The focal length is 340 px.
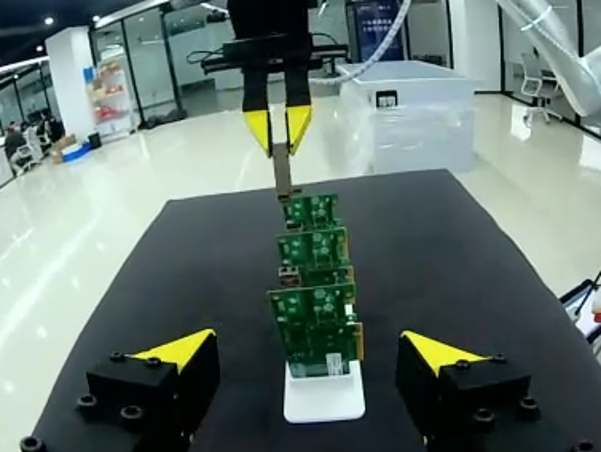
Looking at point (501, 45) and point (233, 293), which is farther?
point (501, 45)

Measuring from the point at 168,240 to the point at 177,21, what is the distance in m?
5.41

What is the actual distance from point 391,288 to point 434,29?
560.8 cm

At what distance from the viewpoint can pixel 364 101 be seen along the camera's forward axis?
2.31 m

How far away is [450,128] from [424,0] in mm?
3668

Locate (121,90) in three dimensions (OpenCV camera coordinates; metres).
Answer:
(-2.999, -2.204, 4.688)

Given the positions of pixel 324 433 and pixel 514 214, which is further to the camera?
pixel 514 214

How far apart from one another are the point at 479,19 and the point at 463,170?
3.66 meters

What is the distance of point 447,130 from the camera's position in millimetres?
2286

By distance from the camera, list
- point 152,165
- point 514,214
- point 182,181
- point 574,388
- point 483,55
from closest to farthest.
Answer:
point 574,388 < point 514,214 < point 182,181 < point 152,165 < point 483,55

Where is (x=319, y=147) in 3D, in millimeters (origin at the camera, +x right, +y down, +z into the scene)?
(189, -785, 3312)

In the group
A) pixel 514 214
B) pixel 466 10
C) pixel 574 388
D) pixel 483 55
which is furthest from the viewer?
pixel 483 55

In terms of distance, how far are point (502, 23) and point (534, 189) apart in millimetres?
3974

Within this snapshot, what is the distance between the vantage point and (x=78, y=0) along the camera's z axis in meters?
3.45

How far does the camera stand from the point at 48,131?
4922 mm

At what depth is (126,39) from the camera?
4.55m

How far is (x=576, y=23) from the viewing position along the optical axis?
2.62 m

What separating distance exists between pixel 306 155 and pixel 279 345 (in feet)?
9.48

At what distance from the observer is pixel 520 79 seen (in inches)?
169.47

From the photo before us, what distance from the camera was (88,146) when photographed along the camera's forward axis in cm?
500.5

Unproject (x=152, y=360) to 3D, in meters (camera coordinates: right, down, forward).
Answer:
(-0.039, 0.036, 0.078)

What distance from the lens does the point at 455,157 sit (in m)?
2.40

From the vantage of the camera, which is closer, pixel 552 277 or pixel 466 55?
pixel 552 277
